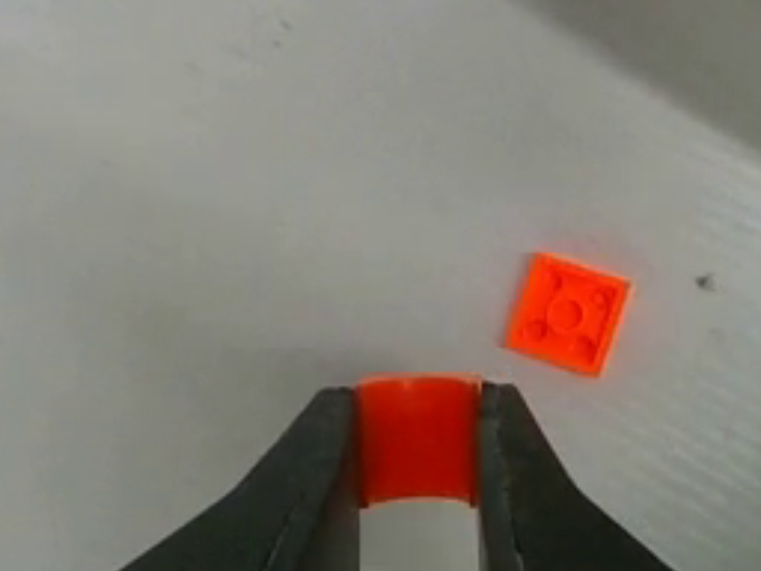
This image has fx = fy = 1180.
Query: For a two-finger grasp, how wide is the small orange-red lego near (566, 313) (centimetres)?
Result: About 1.7 centimetres, judging by the image.
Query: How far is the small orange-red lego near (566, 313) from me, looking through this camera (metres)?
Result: About 0.189 metres from the camera.
